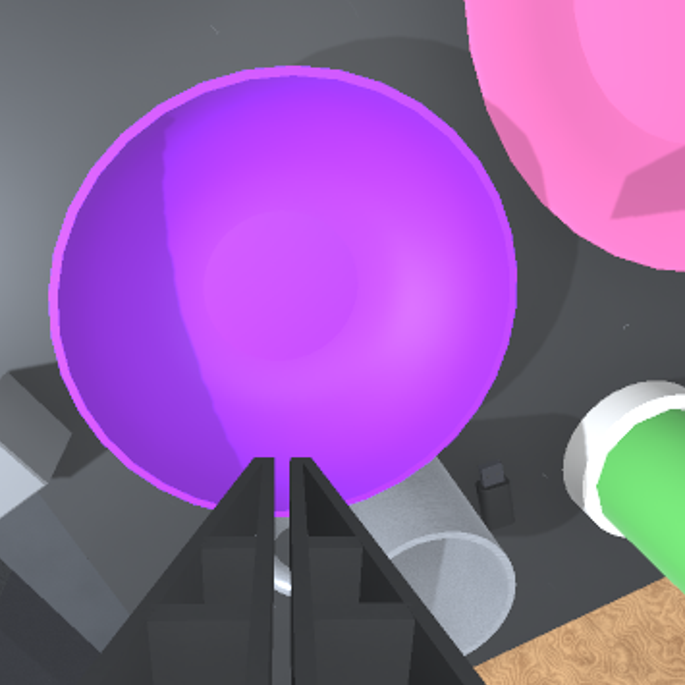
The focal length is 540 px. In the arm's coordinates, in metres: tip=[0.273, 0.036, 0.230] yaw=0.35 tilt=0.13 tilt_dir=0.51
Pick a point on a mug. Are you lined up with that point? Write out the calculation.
Mug: at (440, 566)
Spot straight below the gripper: (241, 278)
Offset right in the picture ≈ 0.094 m
Offset up in the picture ≈ -0.140 m
Picture right, in the arm's axes = (cos(yaw), sin(yaw)) = (cos(0.35), sin(0.35)) = (0.939, 0.343)
Picture up, in the arm's axes = (-sin(yaw), cos(yaw)) = (-0.343, 0.939)
Move = offset right × picture right + offset up × picture up = 0.094 × (0.939, 0.343) + (-0.140) × (-0.343, 0.939) = (0.136, -0.099) m
New position = tip + move = (0.273, 0.036) + (0.136, -0.099) = (0.409, -0.063) m
Length of the move = √(0.136² + (-0.099)²) = 0.168 m
Lined up (within 0.02 m)? 0.168 ≥ 0.02, so no
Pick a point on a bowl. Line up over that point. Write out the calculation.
Bowl: at (282, 286)
Spot straight below the gripper: (241, 278)
Offset right in the picture ≈ 0.019 m
Offset up in the picture ≈ -0.004 m
Picture right, in the arm's axes = (cos(yaw), sin(yaw)) = (cos(0.35), sin(0.35)) = (0.939, 0.343)
Picture up, in the arm's axes = (-sin(yaw), cos(yaw)) = (-0.343, 0.939)
Move = offset right × picture right + offset up × picture up = 0.019 × (0.939, 0.343) + (-0.004) × (-0.343, 0.939) = (0.019, 0.003) m
New position = tip + move = (0.273, 0.036) + (0.019, 0.003) = (0.292, 0.039) m
Length of the move = √(0.019² + 0.003²) = 0.019 m
Lined up before the move (within 0.02 m)? 0.019 < 0.02, so yes
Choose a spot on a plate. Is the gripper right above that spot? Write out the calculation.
Plate: at (660, 4)
Spot straight below the gripper: (241, 278)
Offset right in the picture ≈ 0.182 m
Offset up in the picture ≈ 0.117 m
Picture right, in the arm's axes = (cos(yaw), sin(yaw)) = (cos(0.35), sin(0.35)) = (0.939, 0.343)
Picture up, in the arm's axes = (-sin(yaw), cos(yaw)) = (-0.343, 0.939)
Move = offset right × picture right + offset up × picture up = 0.182 × (0.939, 0.343) + 0.117 × (-0.343, 0.939) = (0.131, 0.172) m
New position = tip + move = (0.273, 0.036) + (0.131, 0.172) = (0.404, 0.208) m
Length of the move = √(0.131² + 0.172²) = 0.216 m
Lined up (within 0.02 m)? 0.216 ≥ 0.02, so no
